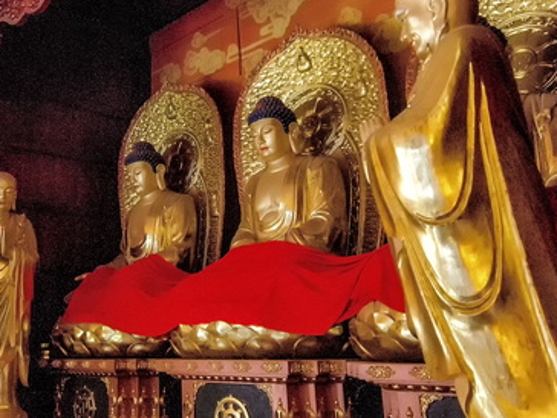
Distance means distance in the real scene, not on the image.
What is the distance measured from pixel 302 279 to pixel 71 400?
1.66m

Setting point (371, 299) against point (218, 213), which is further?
point (218, 213)

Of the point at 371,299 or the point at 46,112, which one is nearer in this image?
the point at 371,299

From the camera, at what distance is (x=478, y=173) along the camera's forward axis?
4.89 ft

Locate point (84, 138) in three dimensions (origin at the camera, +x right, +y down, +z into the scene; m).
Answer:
(-1.26, -0.46, 4.25)

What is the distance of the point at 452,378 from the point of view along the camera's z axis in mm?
1566

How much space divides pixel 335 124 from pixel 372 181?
194cm

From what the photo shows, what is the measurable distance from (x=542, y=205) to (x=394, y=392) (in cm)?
88

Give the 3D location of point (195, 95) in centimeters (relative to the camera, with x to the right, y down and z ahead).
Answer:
(-51, -68, 401)

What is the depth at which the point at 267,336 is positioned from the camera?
2430 millimetres

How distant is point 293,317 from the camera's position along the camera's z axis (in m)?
2.28

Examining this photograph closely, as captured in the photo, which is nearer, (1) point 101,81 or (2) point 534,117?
(2) point 534,117

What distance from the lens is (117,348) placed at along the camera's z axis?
10.0ft

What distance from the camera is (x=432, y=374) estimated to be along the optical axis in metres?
1.57

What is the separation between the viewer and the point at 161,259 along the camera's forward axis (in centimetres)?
322

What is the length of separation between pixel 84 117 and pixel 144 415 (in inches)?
81.6

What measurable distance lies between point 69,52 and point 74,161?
2.29 feet

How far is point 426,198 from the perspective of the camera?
4.87ft

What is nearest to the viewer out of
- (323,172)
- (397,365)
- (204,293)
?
(397,365)

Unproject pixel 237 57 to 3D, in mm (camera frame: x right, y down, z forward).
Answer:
(-248, -912, 4016)

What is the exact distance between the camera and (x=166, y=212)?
3684 millimetres

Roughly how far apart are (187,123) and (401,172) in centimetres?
265

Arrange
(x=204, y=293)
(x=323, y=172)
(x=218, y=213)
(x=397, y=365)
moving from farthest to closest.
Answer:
1. (x=218, y=213)
2. (x=323, y=172)
3. (x=204, y=293)
4. (x=397, y=365)
